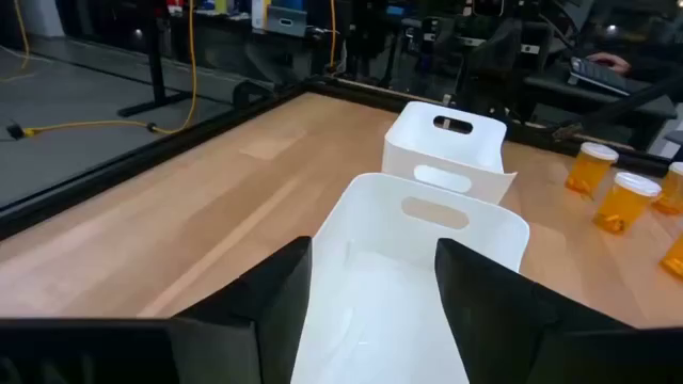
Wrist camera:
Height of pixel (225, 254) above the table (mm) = 0
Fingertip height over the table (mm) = 144
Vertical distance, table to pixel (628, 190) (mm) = 58
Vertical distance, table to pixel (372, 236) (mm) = 23
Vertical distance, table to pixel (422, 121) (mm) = 59
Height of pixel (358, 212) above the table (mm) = 52
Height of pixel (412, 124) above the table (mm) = 56
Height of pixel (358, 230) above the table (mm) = 31
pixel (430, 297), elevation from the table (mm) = 0
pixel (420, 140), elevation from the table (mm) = 33
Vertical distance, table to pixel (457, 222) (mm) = 59
